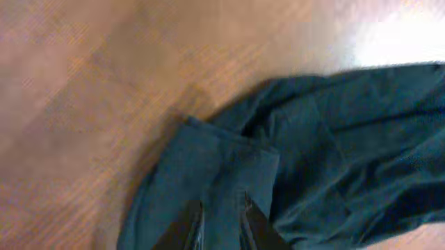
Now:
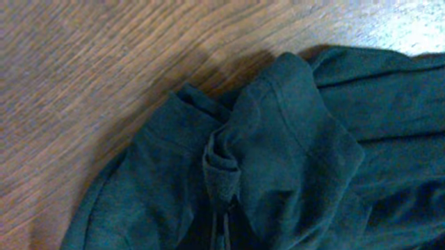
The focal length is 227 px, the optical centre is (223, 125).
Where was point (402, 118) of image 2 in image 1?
[335, 116]
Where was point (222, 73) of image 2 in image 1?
[207, 108]
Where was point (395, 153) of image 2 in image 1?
[337, 141]
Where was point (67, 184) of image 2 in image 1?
[113, 203]
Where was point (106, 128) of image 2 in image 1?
[137, 157]
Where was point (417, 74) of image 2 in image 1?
[334, 86]
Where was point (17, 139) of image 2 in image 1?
[79, 175]
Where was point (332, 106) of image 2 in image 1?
[283, 116]
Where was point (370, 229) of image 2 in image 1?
[336, 201]
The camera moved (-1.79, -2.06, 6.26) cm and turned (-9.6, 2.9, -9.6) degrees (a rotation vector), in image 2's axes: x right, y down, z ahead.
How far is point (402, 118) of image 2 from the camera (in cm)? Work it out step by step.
Match in image 1: (335, 116)
Lens distortion: small
Corrected for the turn = (335, 116) rotated by (9.6, -2.9, 9.6) degrees = (326, 96)
Parallax in x = 326 - 402 = -76 px
Pixels from centre = 326 - 223 = 103 px
Depth = (focal length * move right - pixels from centre * move ahead) / parallax = (227 * (-1.79) - 103 * 6.26) / (-76) = (-406.33 - 644.78) / (-76) = -1051.11 / (-76) = 13.8 cm
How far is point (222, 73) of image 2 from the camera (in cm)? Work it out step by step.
Match in image 1: (207, 108)
Lens distortion: small
Corrected for the turn = (207, 108) rotated by (9.6, -2.9, 9.6) degrees = (201, 65)
Parallax in x = 201 - 222 = -21 px
Pixels from centre = 201 - 223 = -22 px
Depth = (focal length * move right - pixels from centre * move ahead) / parallax = (227 * (-1.79) - (-22) * 6.26) / (-21) = (-406.33 - (-137.72)) / (-21) = -268.61 / (-21) = 12.8 cm
